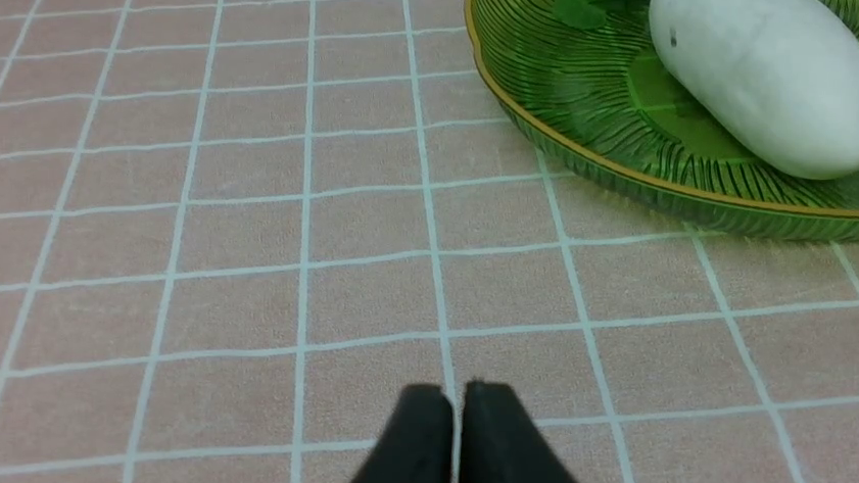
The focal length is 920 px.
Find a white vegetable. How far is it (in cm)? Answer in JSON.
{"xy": [764, 63], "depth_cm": 34.4}
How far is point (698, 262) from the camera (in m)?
0.33
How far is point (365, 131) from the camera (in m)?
0.40
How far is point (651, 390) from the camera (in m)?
0.29
